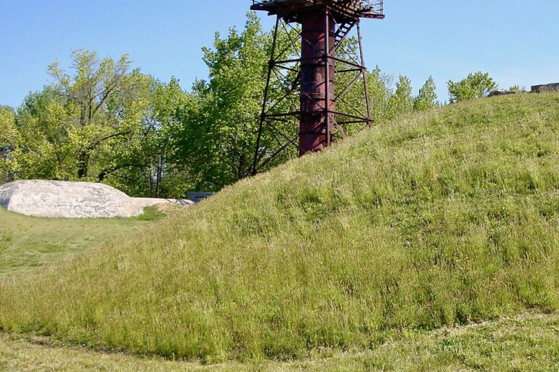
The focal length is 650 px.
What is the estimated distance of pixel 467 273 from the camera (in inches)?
482

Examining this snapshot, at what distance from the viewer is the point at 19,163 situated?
52914mm

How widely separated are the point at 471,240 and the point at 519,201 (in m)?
2.24

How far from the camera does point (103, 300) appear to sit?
14418 mm

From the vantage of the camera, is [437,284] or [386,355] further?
[437,284]

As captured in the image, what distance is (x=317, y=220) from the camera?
16397mm

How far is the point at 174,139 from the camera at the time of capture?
1948 inches

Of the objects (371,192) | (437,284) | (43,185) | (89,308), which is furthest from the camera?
(43,185)

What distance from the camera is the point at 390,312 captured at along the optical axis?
11.7 m

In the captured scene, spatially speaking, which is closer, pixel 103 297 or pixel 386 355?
pixel 386 355

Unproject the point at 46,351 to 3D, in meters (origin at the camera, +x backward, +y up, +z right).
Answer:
(-12.33, -3.05, -4.28)

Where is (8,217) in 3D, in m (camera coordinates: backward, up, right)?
(-28.83, -1.33, -11.66)

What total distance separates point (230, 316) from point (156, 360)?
1614mm

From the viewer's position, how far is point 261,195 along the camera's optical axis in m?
19.1

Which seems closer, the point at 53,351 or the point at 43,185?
the point at 53,351

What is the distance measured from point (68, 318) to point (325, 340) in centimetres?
583

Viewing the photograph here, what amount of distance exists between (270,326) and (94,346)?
350cm

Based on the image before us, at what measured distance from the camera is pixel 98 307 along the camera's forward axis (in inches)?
554

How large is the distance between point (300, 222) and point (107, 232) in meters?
14.7

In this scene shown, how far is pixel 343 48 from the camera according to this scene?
50555mm

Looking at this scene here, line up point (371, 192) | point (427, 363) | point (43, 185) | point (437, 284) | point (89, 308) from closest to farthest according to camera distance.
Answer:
point (427, 363) → point (437, 284) → point (89, 308) → point (371, 192) → point (43, 185)

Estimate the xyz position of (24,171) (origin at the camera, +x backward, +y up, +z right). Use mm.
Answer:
(-52938, 1161, -20207)

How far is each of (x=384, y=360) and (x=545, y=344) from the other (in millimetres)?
2459
